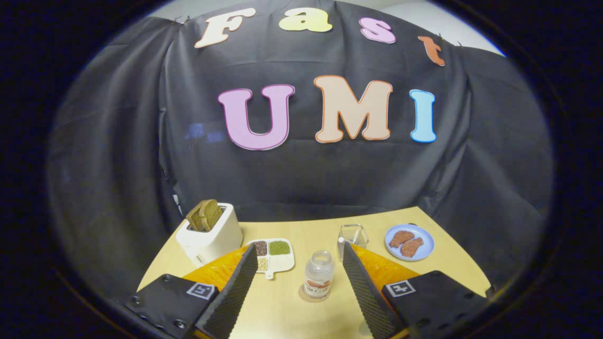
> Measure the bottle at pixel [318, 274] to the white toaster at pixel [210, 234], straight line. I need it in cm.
26.9 centimeters
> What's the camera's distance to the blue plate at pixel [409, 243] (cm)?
45.7 centimeters
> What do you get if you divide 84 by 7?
Dividing 84 by 7 gives 12.
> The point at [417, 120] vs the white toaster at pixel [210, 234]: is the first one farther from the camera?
yes
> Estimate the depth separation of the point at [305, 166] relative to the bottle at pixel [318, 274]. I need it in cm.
45.1 centimeters
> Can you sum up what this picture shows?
It shows a gripper's view of a table with food and kitchen items in front of a dark curtain with colourful letters on it.
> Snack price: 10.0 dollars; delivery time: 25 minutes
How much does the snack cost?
The snack costs 10.0 dollars.
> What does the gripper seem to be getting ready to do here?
It seems to be getting ready to handle the food-related items on the table.
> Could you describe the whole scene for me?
A two-fingered gripper with black and orange parts reaches toward a light wooden table set with several kitchen items. Dark fabric hangs behind the table, decorated with large colourful letters.
